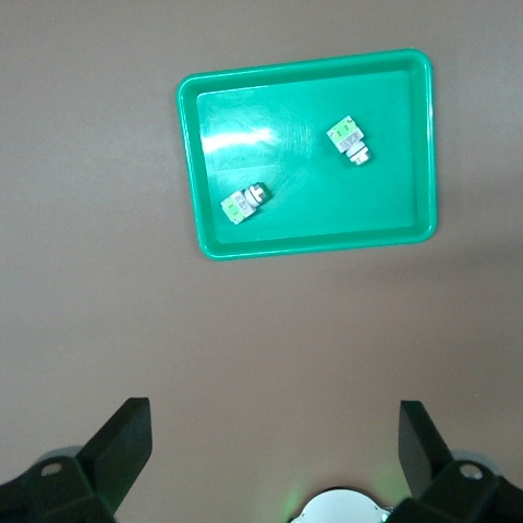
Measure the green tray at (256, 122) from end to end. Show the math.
True size ≈ 33.5 cm
Edge pixels: (187, 167), (432, 143)
Size in pixels = √((432 − 187)² + (167 − 143)²) = 246 px
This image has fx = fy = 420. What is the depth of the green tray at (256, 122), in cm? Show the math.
Distance = focal length × true size ÷ size in pixels = 420 × 33.5 ÷ 246 = 57.2 cm
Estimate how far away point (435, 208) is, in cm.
58.4
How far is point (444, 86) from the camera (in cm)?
56.8
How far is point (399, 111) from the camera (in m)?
0.576
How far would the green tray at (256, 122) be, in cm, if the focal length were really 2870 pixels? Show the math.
Distance = focal length × true size ÷ size in pixels = 2870 × 33.5 ÷ 246 = 390.8 cm
